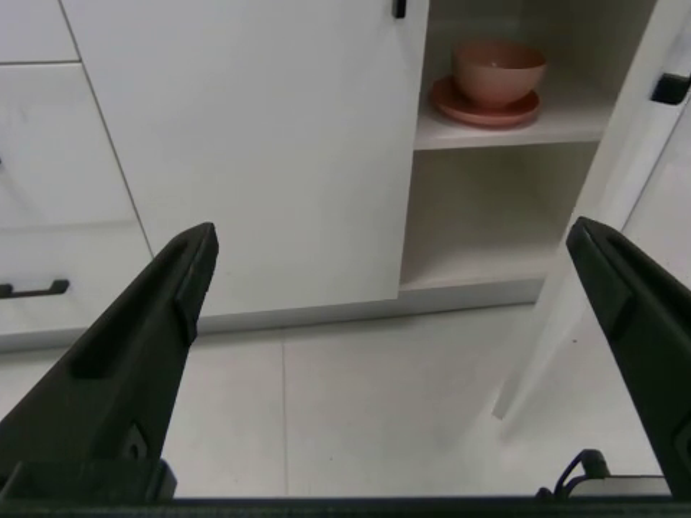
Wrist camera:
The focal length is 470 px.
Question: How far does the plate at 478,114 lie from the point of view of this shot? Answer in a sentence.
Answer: The camera is 27.7 inches from the plate at 478,114.

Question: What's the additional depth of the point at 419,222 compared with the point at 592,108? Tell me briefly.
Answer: 8.3 inches more distance.

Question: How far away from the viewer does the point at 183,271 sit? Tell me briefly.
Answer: 4.3 inches or so.

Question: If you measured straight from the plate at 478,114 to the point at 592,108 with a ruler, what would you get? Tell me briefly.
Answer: About 8.4 inches.

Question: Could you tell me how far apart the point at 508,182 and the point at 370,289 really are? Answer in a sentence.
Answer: They're about 17.9 inches apart.

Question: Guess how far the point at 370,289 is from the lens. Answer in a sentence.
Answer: I'd estimate 32.5 inches.

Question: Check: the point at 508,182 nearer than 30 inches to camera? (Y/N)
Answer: N

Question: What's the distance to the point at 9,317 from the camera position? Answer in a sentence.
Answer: It's about 30.9 inches away.

